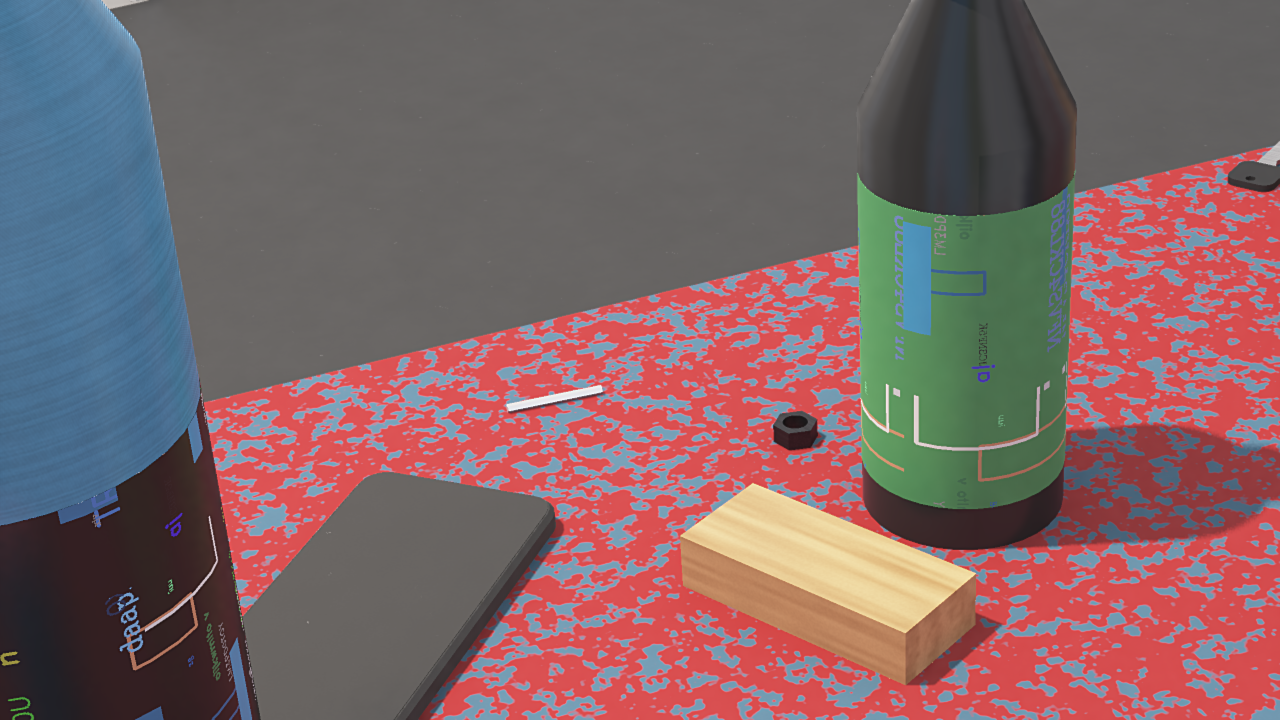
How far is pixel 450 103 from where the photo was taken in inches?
101.12

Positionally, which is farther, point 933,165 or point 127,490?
point 933,165

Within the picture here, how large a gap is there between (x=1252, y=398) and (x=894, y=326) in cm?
16.0

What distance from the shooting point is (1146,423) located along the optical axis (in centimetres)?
76.3

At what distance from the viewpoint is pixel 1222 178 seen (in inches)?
35.99

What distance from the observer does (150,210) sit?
1.549 feet

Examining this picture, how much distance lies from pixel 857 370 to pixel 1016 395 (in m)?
0.13

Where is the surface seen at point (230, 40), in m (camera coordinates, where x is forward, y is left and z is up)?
(2.769, 0.485, 0.378)

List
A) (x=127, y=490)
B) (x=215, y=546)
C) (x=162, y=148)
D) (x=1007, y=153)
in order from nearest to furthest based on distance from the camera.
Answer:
(x=127, y=490)
(x=215, y=546)
(x=1007, y=153)
(x=162, y=148)

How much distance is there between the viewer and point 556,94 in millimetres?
2572

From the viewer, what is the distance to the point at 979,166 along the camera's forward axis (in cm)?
64.3

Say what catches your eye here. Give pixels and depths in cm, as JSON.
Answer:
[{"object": "block", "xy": [829, 582], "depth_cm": 66.7}]

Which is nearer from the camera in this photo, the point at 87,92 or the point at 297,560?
the point at 87,92

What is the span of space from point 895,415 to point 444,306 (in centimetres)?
149.3

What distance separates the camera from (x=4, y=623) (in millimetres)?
479

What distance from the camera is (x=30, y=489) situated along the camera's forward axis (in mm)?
466

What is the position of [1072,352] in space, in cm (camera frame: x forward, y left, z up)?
(80.6, -14.9, 0.3)
